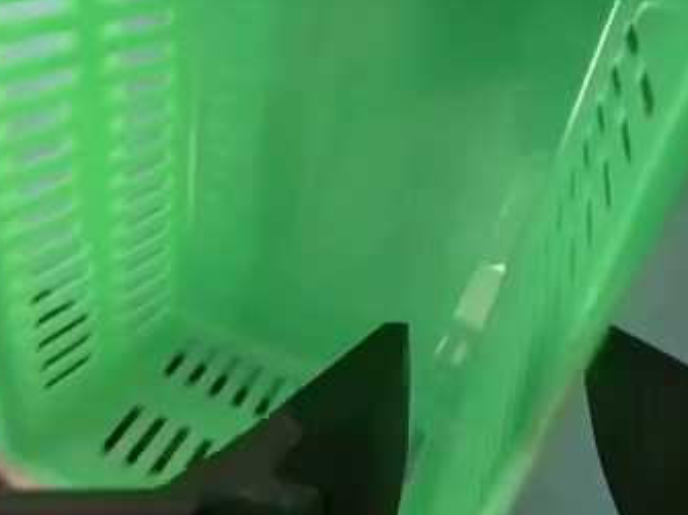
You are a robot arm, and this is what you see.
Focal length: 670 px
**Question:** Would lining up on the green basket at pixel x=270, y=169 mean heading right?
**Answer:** no

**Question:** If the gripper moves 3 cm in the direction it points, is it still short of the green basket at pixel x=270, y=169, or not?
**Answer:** yes

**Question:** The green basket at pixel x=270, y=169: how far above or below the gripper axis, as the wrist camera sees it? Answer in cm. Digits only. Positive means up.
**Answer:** 1.5

